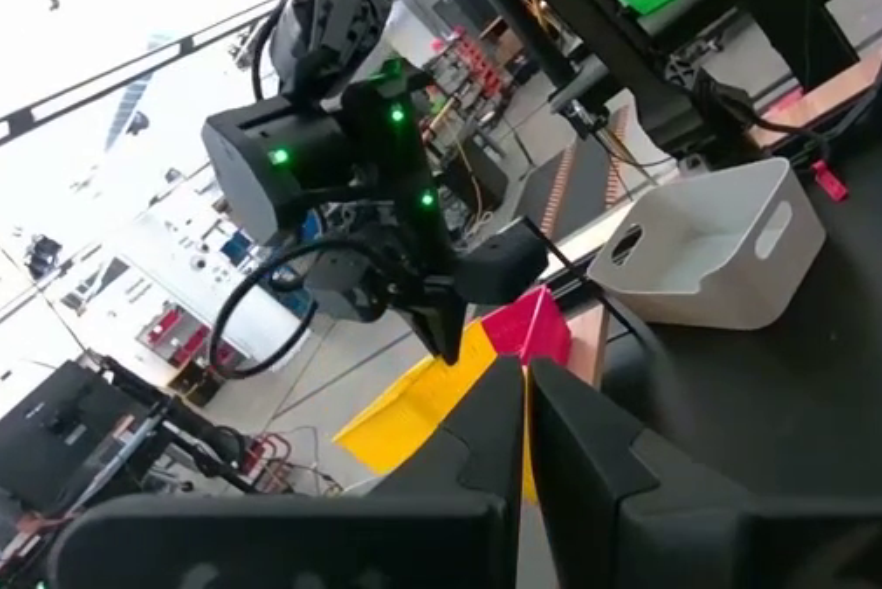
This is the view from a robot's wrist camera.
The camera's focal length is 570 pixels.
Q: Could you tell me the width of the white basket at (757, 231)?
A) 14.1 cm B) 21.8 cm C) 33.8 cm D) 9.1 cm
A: B)
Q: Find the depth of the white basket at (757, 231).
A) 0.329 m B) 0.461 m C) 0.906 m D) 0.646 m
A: B)
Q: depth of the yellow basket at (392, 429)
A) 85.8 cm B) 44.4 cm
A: B)
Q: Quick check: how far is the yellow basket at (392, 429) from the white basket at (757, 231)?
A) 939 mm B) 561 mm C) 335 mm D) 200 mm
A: C)
